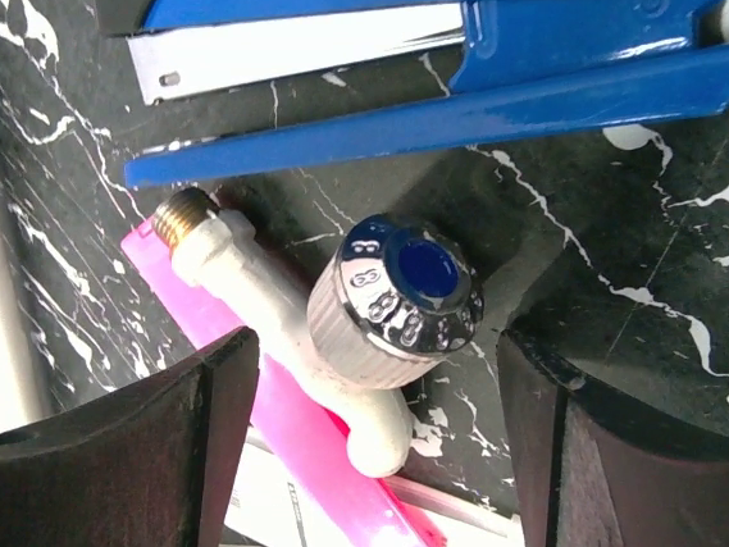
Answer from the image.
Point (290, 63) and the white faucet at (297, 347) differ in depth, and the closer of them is point (290, 63).
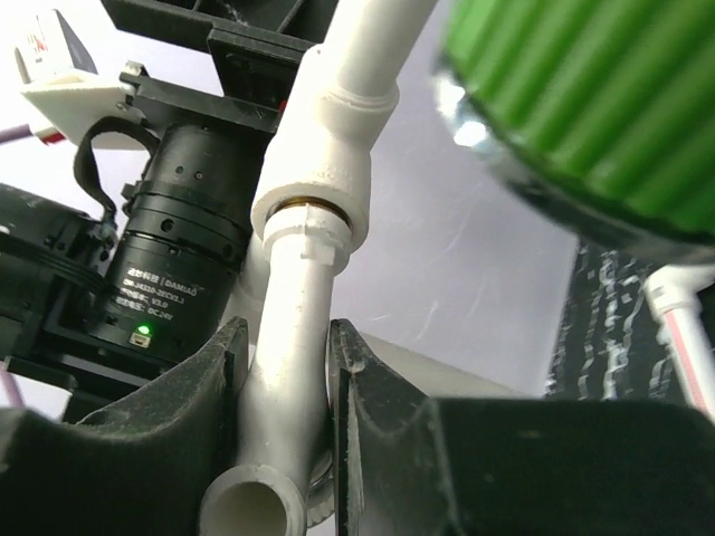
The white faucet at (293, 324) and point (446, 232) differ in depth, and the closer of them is the white faucet at (293, 324).
